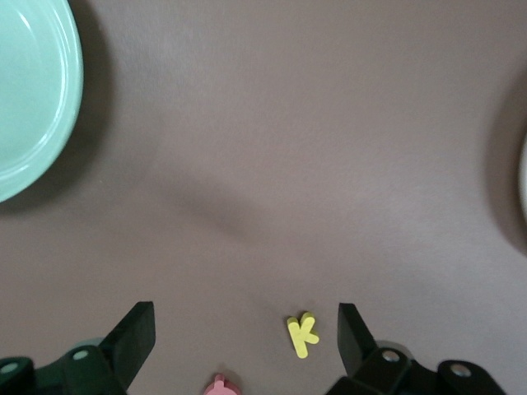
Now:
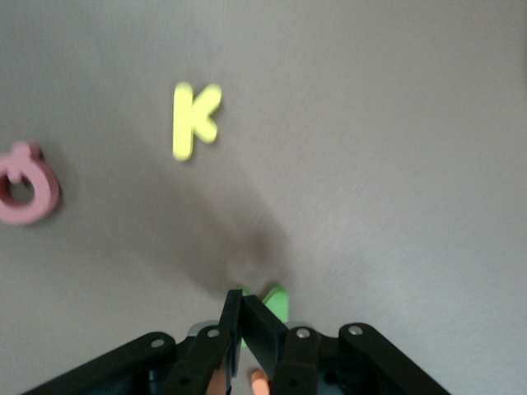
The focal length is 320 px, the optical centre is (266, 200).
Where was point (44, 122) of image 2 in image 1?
[222, 361]
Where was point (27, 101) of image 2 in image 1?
[210, 354]
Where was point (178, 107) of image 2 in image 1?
[293, 334]
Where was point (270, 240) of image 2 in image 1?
hidden
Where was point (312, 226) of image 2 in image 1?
hidden
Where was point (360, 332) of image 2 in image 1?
on the gripper
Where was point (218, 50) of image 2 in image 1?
[302, 291]
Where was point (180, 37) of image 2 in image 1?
[279, 293]
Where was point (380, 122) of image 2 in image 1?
[411, 291]
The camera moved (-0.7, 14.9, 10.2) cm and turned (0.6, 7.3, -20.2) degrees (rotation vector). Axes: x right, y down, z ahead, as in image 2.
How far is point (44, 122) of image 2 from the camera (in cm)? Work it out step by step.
Same point in image 1: (222, 361)
Lens distortion: small
Without the rotation = (222, 361) rotated by (-0.6, -7.3, 20.2) degrees = (123, 338)
Parallax in y = 338 - 122 = 216 px
Pixels from centre = 338 - 200 = 138 px
Depth = (focal length × move down - pixels from centre × move ahead) / parallax = (320 × 14.9 - 138 × 10.2) / 216 = (4768 - 1407.6) / 216 = 3360.4 / 216 = 15.6 cm
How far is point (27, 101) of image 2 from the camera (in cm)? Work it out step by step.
Same point in image 1: (210, 354)
Lens distortion: small
Without the rotation = (210, 354) rotated by (-0.6, -7.3, 20.2) degrees = (114, 327)
Parallax in y = 327 - 101 = 226 px
Pixels from centre = 327 - 200 = 127 px
Depth = (focal length × move down - pixels from centre × move ahead) / parallax = (320 × 14.9 - 127 × 10.2) / 226 = (4768 - 1295.4) / 226 = 3472.6 / 226 = 15.4 cm
